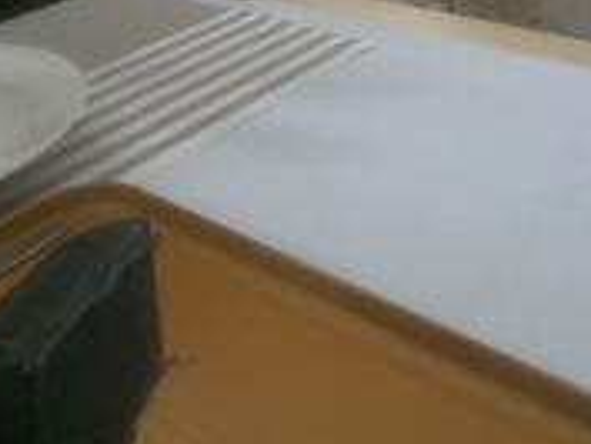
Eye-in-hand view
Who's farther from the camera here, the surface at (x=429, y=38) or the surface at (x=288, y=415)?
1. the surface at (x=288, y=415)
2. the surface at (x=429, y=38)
2. the surface at (x=429, y=38)
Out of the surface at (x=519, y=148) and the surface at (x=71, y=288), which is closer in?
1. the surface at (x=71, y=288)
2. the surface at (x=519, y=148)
1. the surface at (x=71, y=288)
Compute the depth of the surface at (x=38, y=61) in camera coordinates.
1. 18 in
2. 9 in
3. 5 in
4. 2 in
1. 18 in
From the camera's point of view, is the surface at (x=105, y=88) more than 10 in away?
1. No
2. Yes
2. Yes
